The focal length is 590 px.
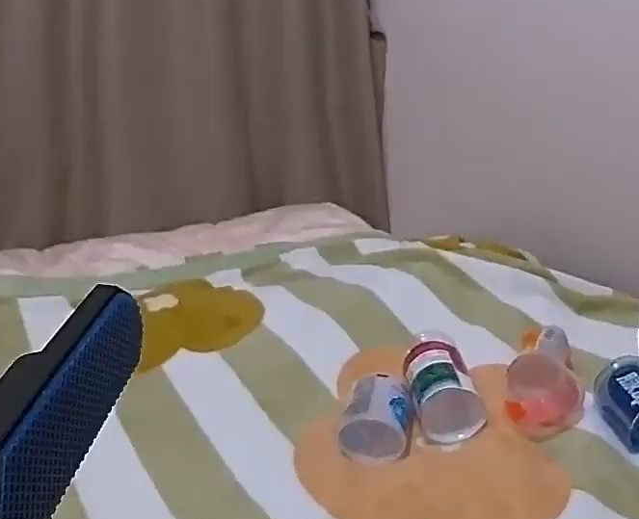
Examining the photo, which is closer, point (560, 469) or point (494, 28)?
point (560, 469)

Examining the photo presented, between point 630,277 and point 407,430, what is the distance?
533 millimetres

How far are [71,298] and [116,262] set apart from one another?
0.22m

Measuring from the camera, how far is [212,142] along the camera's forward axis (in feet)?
4.05

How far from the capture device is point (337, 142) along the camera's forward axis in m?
1.36

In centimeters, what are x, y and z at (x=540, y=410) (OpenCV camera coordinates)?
(20.1, 15.0, 52.2)

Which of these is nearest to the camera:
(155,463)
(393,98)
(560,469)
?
(560,469)

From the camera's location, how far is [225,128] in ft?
4.05

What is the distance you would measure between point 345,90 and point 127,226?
1.875ft

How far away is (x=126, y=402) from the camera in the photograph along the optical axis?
2.028ft

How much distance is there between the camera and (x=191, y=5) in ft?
3.63

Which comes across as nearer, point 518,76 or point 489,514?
point 489,514

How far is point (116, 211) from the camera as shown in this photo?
1183mm

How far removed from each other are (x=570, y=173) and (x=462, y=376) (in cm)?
51.6

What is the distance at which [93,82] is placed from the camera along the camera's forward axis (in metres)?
1.08

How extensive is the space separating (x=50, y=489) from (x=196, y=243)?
107.2 cm

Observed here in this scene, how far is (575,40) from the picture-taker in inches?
32.07

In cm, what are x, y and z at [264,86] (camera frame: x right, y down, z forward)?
(-12.4, -37.5, 125.7)

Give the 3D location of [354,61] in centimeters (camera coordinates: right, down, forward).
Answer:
(7.5, -44.2, 127.0)

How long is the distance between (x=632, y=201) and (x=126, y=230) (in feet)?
3.16

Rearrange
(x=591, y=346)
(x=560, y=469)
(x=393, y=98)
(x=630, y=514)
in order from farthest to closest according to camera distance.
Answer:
(x=393, y=98)
(x=591, y=346)
(x=560, y=469)
(x=630, y=514)

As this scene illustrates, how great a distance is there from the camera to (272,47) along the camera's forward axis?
4.048 feet

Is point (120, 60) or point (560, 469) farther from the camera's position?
point (120, 60)
